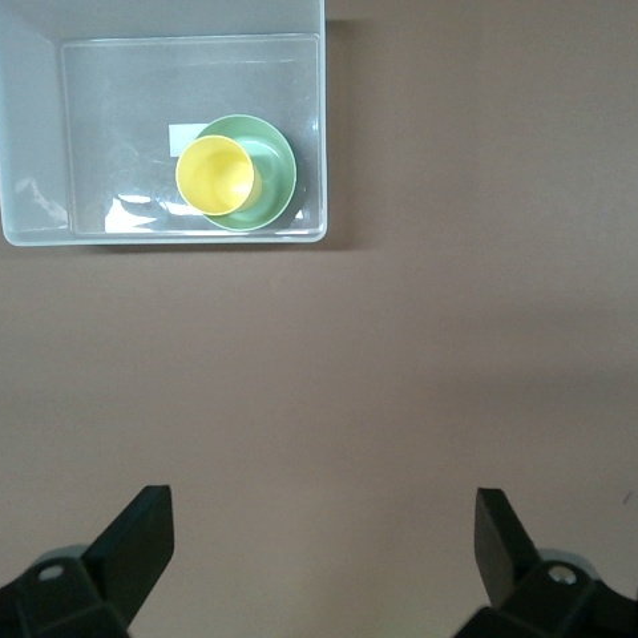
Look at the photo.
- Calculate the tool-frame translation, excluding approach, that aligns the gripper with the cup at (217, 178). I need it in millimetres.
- left 132 mm, then up 178 mm
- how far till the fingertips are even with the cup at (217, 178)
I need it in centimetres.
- 37.5 cm
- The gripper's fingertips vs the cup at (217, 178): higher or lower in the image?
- lower
